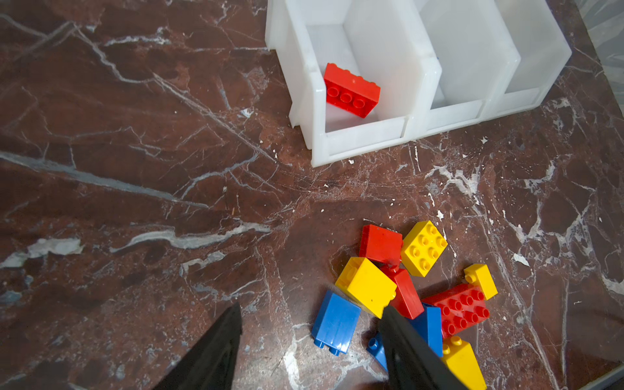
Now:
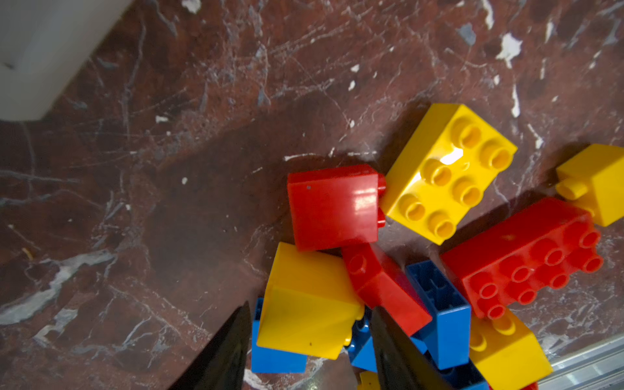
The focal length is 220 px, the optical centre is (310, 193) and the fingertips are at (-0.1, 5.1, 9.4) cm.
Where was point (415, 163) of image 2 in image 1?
[415, 235]
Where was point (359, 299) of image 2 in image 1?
[393, 284]
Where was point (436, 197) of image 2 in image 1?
[423, 251]
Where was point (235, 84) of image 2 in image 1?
[355, 187]
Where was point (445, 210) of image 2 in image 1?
[426, 259]
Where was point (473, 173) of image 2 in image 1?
[434, 247]
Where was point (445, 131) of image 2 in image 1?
[425, 226]
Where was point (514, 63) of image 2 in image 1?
[442, 220]
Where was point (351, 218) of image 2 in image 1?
[390, 250]
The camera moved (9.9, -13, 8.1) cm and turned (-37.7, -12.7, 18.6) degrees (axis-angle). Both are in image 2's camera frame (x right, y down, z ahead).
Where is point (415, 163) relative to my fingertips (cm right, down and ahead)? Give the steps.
In image 1: (415, 235)
Lens distortion: small
Without the rotation = (415, 235) rotated by (37.7, 12.7, -18.6) degrees = (493, 15)
Parallax in y = 15 - 163 = -148 px
Pixels from centre = 15 - 193 = -178 px
Depth = (focal length * move down - pixels from centre * move ahead) / parallax = (220 * (-13) - (-178) * 8.1) / (-148) = (-2860 - (-1441.8)) / (-148) = -1418.2 / (-148) = 9.6 cm
Right of the camera = (x - centre x) * depth / focal length = (415 - 310) * 9.6 / 220 = 4.6 cm
Down from the camera = (y - centre y) * depth / focal length = (163 - 193) * 9.6 / 220 = -1.3 cm
From the fingertips = (right, down, depth) - fingertips = (4.6, -1.3, 9.6) - (-0.1, 5.1, 9.4) = (4.7, -6.4, 0.2) cm
If I closed now, would that point be between the fingertips? no
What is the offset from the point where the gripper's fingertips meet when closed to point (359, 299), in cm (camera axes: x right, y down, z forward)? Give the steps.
In image 1: (393, 284)
Lens distortion: small
Without the rotation = (393, 284) rotated by (37.7, 12.7, -18.6) degrees = (458, 92)
Parallax in y = 92 - 299 = -207 px
Pixels from centre = 92 - 193 = -101 px
Depth = (focal length * move down - pixels from centre * move ahead) / parallax = (220 * (-13) - (-101) * 8.1) / (-207) = (-2860 - (-818.1)) / (-207) = -2041.9 / (-207) = 9.9 cm
Right of the camera: about 2.2 cm
Down from the camera: about 4.4 cm
From the fingertips = (right, down, depth) - fingertips = (2.2, 4.4, 9.9) - (-0.1, 5.1, 9.4) = (2.3, -0.7, 0.5) cm
If I closed now, would that point be between the fingertips? maybe
